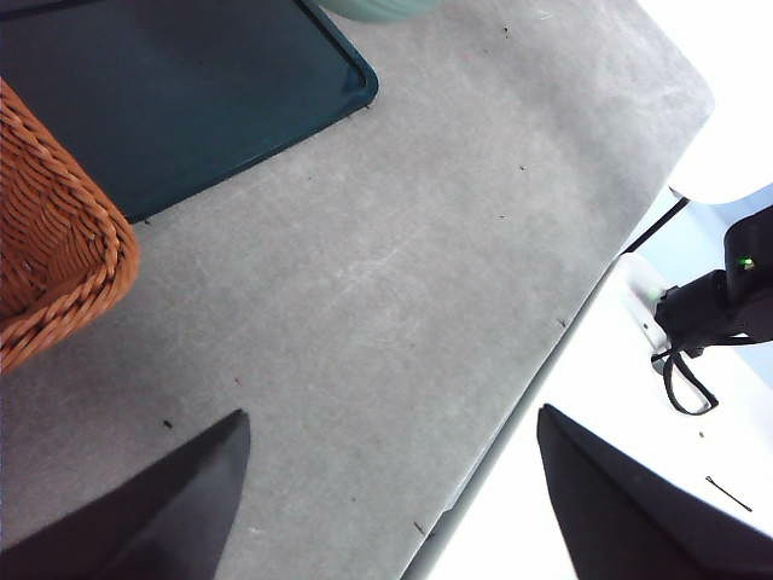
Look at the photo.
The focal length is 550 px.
(1) Is the gap between the fingertips and the basket at (50, 278) smaller than 10 centimeters? Write 1 for yes and 0 for no.
Solution: 0
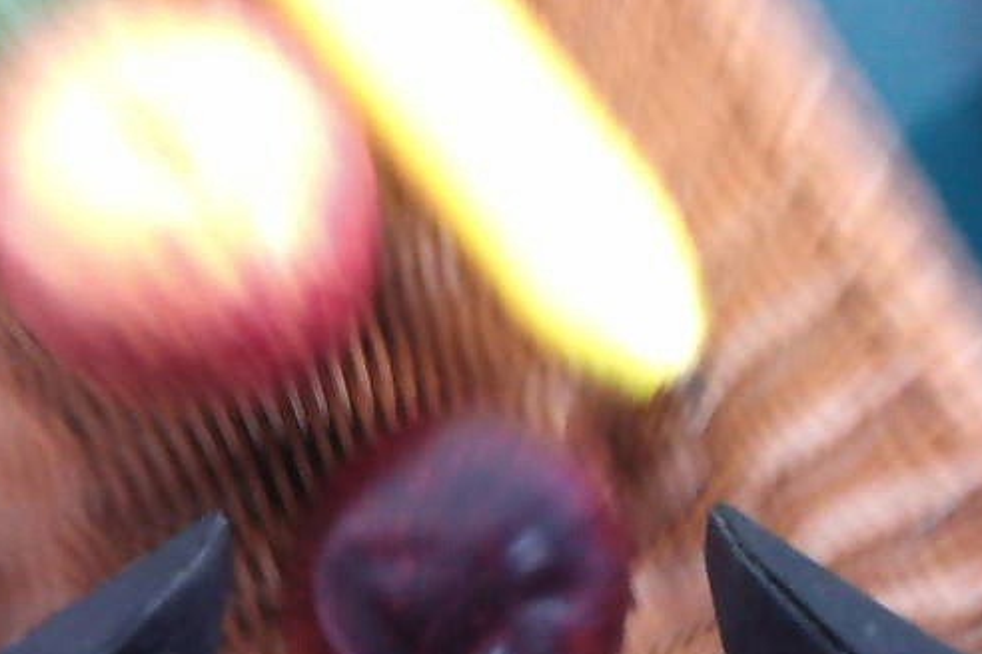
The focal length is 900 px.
(2) Is the gap between the fingertips and the red-orange fruit at (166, 188) smaller than 4.7 centimeters? Write 1 for yes and 0 for no.
Solution: 0
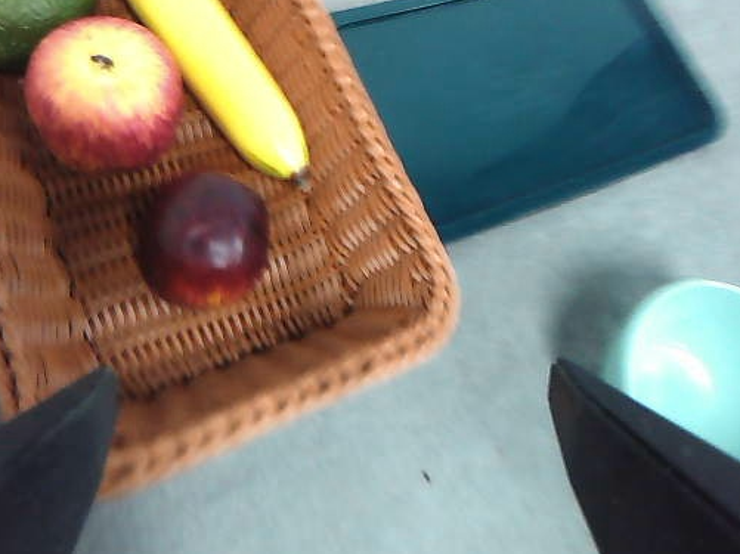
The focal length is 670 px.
(3) Is the gap between the fingertips and the yellow banana at (185, 14) smaller than 20 centimeters? Write 1 for yes and 0 for no.
Solution: 0
